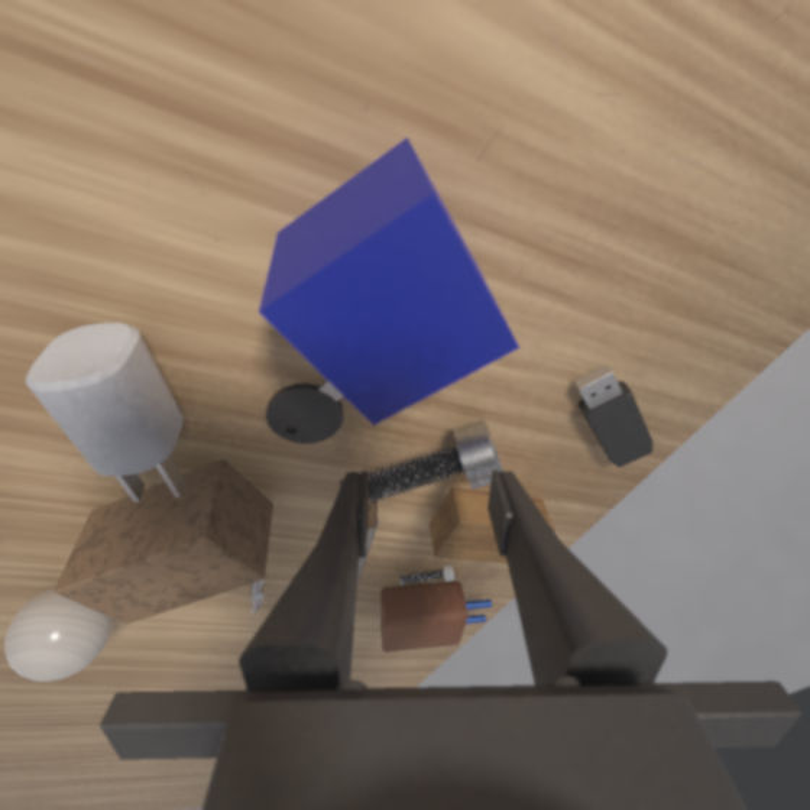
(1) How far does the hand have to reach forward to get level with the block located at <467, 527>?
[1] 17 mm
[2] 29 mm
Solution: [2] 29 mm
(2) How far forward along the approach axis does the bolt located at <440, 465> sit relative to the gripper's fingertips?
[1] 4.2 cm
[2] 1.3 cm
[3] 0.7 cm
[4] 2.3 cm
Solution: [4] 2.3 cm
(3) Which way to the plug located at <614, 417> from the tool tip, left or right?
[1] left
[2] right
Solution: [2] right
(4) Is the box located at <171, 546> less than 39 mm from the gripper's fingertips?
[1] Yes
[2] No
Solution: [2] No
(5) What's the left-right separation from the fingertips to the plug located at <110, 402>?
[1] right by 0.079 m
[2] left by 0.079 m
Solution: [2] left by 0.079 m
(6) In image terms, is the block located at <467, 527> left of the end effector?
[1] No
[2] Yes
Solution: [1] No
